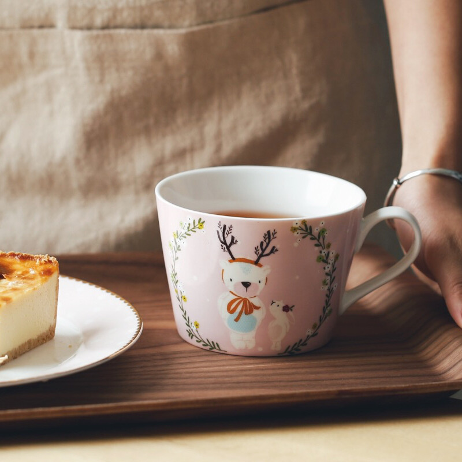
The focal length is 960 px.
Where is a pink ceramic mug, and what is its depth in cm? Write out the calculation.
Position in the image: (264, 256)
Endpoints: (167, 260), (418, 249)
Apparent size = √((418 − 167)² + (260 − 249)²) = 251 px
Physical size ≈ 12.0 cm
Depth = focal length × physical size ÷ apparent size = 960 × 12.0 ÷ 251 = 45.9 cm
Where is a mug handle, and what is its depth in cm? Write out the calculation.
Position in the image: (394, 268)
Endpoints: (342, 313), (404, 209)
Apparent size = √((404 − 342)² + (313 − 209)²) = 121 px
Physical size ≈ 6.1 cm
Depth = focal length × physical size ÷ apparent size = 960 × 6.1 ÷ 121 = 48.4 cm
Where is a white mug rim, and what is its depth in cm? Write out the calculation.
Position in the image: (260, 168)
Endpoints: (156, 186), (366, 198)
Apparent size = √((366 − 156)² + (198 − 186)²) = 210 px
Physical size ≈ 10.6 cm
Depth = focal length × physical size ÷ apparent size = 960 × 10.6 ÷ 210 = 48.5 cm
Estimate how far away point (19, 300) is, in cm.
43.9
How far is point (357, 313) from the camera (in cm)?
52.1
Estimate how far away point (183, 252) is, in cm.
45.7
